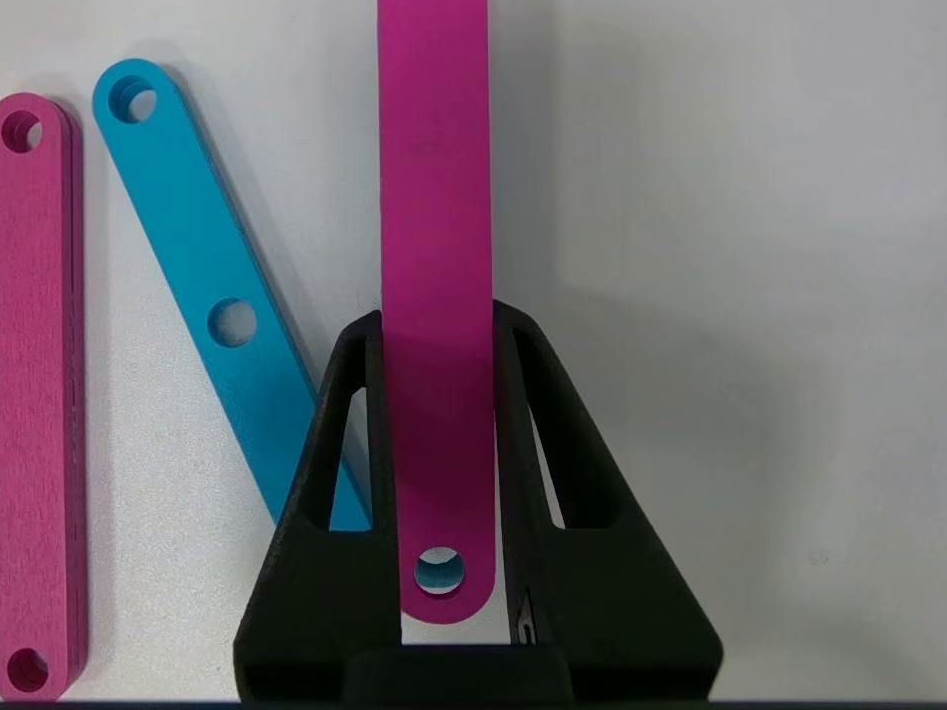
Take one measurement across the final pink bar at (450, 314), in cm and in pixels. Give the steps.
Actual size ≈ 2.0 cm
Edges: (381, 316), (493, 314)
Size in the image = √((493 - 381)² + (316 - 314)²) = 112 px
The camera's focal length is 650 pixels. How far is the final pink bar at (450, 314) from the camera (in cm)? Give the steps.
Distance = focal length · actual size / size in the image = 650 · 2.0 / 112 = 11.6 cm
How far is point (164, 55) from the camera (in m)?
0.14
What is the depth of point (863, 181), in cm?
12.7
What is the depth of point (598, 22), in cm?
13.3
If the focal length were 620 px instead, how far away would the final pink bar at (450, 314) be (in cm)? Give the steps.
Distance = focal length · actual size / size in the image = 620 · 2.0 / 112 = 11.1 cm
